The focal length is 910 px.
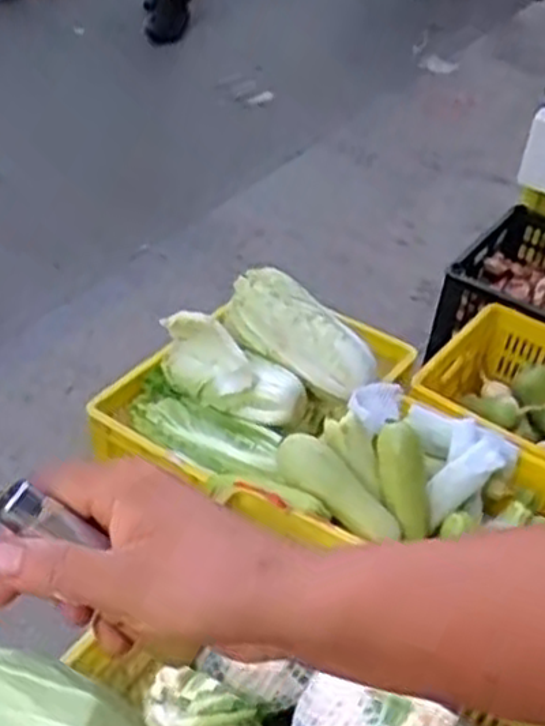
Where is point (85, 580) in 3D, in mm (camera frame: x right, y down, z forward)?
(-64, 74, 306)

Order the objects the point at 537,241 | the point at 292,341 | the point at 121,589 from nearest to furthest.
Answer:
the point at 121,589 → the point at 292,341 → the point at 537,241

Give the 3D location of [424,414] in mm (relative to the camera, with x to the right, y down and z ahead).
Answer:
(261, 90, 1563)

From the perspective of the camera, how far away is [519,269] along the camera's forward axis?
2173 millimetres

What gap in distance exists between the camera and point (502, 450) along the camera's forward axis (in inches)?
57.69

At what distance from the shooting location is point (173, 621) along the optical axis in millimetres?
305

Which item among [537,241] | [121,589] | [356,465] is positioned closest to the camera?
[121,589]

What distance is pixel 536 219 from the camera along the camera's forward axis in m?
2.264

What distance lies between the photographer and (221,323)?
5.187ft

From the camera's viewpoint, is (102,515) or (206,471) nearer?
(102,515)

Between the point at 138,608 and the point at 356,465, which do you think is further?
the point at 356,465

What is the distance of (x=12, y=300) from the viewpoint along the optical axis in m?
2.191

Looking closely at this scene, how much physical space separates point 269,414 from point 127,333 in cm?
73.2

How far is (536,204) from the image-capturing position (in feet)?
7.420

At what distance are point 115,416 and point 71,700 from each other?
4.167 ft

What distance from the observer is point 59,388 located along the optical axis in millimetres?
1986

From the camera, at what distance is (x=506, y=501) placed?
1540mm

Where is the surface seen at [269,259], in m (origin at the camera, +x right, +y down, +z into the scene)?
(-0.009, -0.284, 2.564)

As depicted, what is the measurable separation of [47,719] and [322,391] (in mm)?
1353

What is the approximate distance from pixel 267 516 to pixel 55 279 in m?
1.107

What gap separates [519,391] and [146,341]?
2.840 ft

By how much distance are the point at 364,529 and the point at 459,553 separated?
41.11 inches
